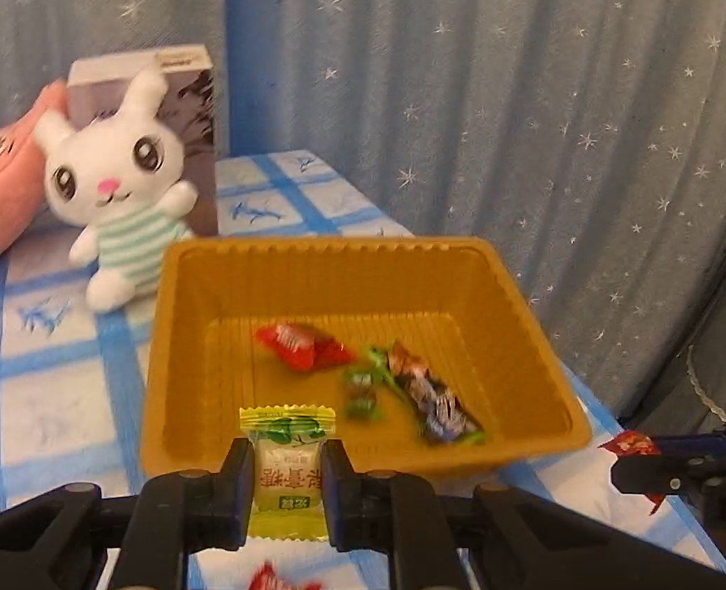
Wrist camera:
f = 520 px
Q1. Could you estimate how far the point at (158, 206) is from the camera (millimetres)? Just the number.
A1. 407

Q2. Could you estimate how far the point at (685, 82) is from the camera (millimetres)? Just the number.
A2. 838

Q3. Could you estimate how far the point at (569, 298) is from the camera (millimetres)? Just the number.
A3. 1159

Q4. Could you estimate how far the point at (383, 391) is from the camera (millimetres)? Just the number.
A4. 390

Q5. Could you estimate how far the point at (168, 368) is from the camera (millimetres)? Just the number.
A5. 299

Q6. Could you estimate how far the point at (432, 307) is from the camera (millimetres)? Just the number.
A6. 465

